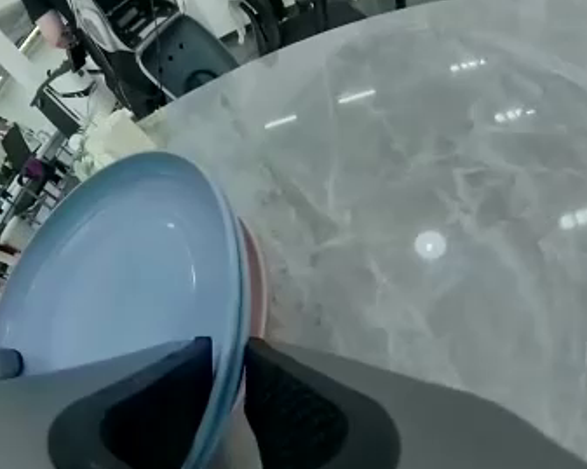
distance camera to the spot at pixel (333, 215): 0.22m
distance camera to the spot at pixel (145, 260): 0.15m
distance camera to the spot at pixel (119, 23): 0.62m
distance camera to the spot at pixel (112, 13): 0.58m
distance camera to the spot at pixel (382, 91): 0.28m
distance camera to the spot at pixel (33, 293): 0.15m
